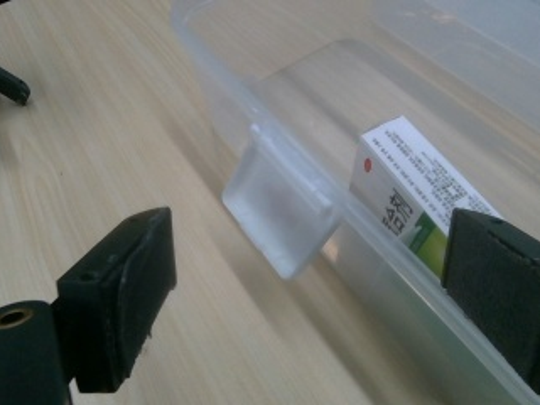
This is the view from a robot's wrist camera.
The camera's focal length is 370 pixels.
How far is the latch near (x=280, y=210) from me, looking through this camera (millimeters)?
199 millimeters.

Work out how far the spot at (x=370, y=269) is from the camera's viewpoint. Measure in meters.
0.204 meters.

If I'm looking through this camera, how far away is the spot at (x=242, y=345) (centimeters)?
23.1 centimeters.

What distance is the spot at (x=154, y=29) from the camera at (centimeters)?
40.9 centimeters.

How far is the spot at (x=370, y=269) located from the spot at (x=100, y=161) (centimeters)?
24.5 centimeters.

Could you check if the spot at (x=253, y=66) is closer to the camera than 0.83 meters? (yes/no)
Yes.

